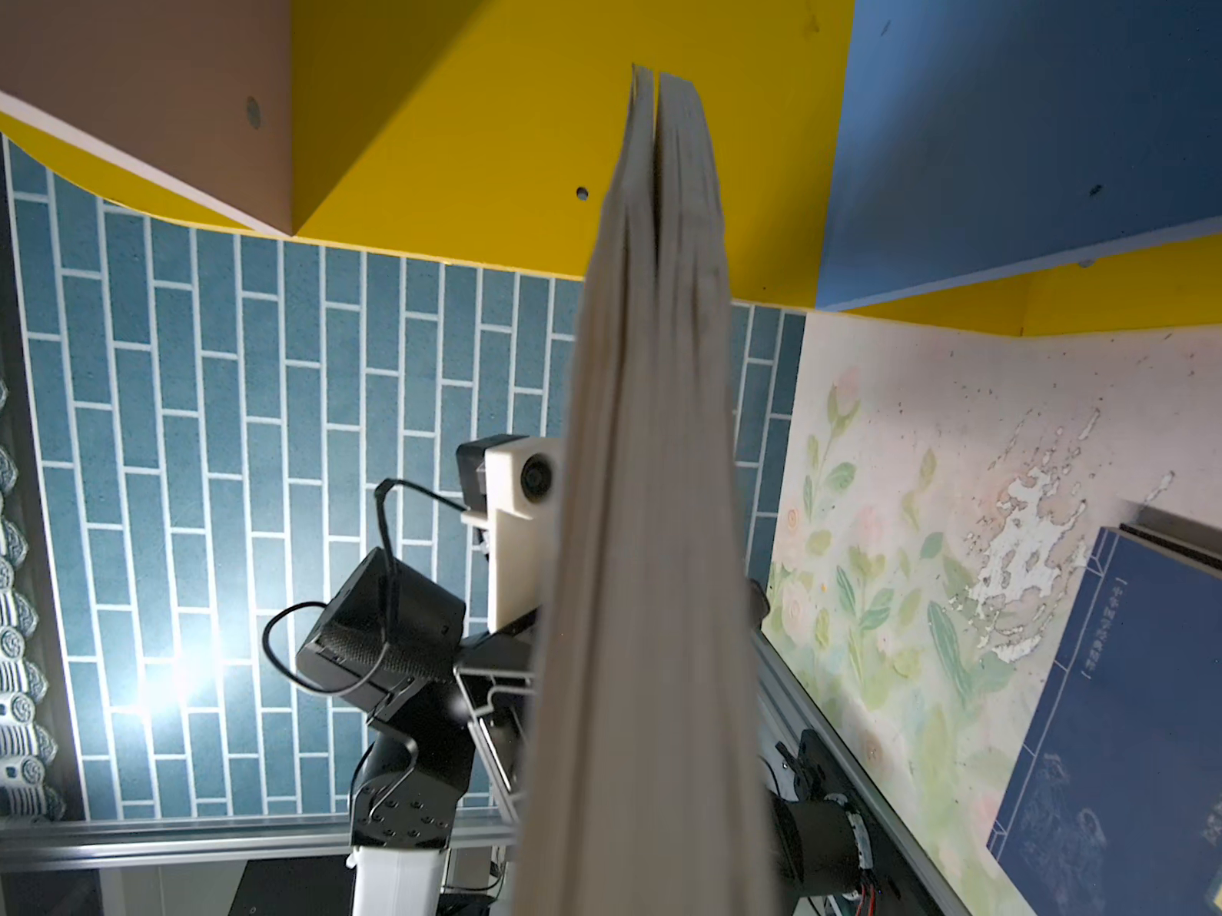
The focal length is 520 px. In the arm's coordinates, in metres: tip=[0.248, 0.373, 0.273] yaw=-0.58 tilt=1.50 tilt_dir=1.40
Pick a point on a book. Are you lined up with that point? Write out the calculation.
Book: pixel (1189, 795)
Where the gripper would land if it went straight down: right of the image
Error right in the image ≈ -0.086 m
Error up in the image ≈ 0.016 m
Image right, in the arm's axes = (cos(yaw), sin(yaw)) = (cos(-0.58), sin(-0.58)) = (0.836, -0.548)
Image up, in the arm's axes = (-sin(yaw), cos(yaw)) = (0.548, 0.836)
Move = error right × image right + error up × image up = -0.086 × (0.836, -0.548) + 0.016 × (0.548, 0.836) = (-0.063, 0.061) m
Target = tip + move = (0.248, 0.373) + (-0.063, 0.061) = (0.185, 0.434) m
Length of the move = √((-0.063)² + 0.061²) = 0.088 m
Lined up (within 0.02 m)? 0.088 ≥ 0.02, so no
